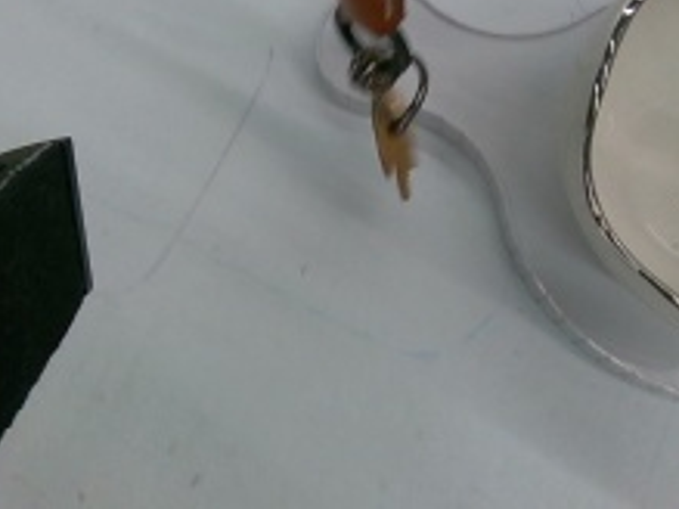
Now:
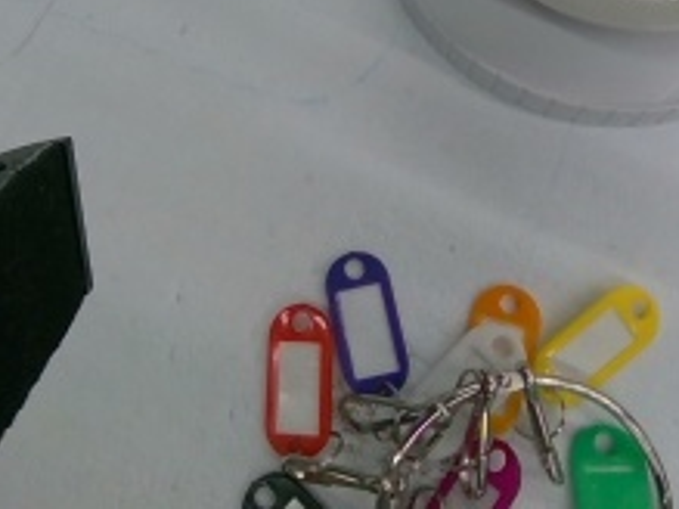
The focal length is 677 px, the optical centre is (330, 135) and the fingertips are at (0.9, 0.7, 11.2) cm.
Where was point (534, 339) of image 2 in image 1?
out of view
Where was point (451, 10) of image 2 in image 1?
[562, 283]
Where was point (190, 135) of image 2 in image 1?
[307, 380]
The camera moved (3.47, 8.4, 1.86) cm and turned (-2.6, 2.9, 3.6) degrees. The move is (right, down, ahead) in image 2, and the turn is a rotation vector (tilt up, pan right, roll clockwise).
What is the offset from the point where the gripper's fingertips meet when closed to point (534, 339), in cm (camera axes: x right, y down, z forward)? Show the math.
Same point in image 1: out of view, so can't triangulate
Depth ≈ 22.0 cm
Right of the camera = (x - centre x) × depth / focal length = (534 - 330) × 22.0 / 677 = 6.6 cm
Down from the camera = (y - centre y) × depth / focal length = (339 - 135) × 22.0 / 677 = 6.6 cm
From the fingertips = (right, down, depth) - fingertips = (6.6, 6.6, 22.0) - (0.9, 0.7, 11.2) = (5.7, 5.9, 10.8) cm
Between the fingers? no
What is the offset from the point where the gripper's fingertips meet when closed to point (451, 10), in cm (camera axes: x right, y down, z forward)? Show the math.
Same point in image 1: (562, 283)
Lens distortion: small
With the camera's turn undone = (562, 283) rotated by (2.6, -2.9, -3.6) degrees = (530, 236)
Shift in y = 236 - 10 = 226 px
Pixels from centre = 236 - 135 = 101 px
Depth = (focal length × move down - pixels from centre × move ahead) / shift = (677 × 8.4 - 101 × 1.86) / 226 = (5686.8 - 187.86) / 226 = 5498.94 / 226 = 24.3 cm
Right of the camera = (x - centre x) × depth / focal length = (451 - 330) × 24.3 / 677 = 4.3 cm
Down from the camera = (y - centre y) × depth / focal length = (10 - 135) × 24.3 / 677 = -4.5 cm
From the fingertips = (right, down, depth) - fingertips = (4.3, -4.5, 24.3) - (0.9, 0.7, 11.2) = (3.4, -5.2, 13.1) cm
Between the fingers? no
